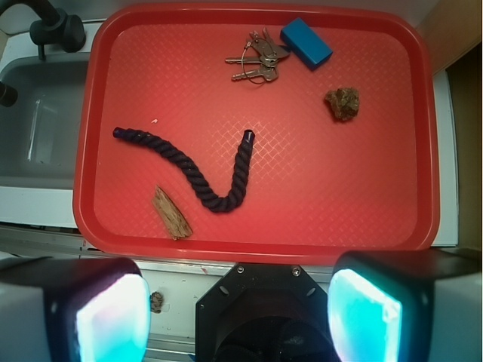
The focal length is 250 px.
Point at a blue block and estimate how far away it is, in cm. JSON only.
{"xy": [307, 42], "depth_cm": 28.9}
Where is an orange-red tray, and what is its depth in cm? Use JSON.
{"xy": [361, 212], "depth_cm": 28.1}
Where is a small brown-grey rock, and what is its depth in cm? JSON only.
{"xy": [344, 102], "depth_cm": 27.0}
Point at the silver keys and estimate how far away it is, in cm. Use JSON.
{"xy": [257, 58], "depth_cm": 29.9}
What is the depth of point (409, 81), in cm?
29.4
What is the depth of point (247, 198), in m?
0.286
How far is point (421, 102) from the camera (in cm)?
28.2
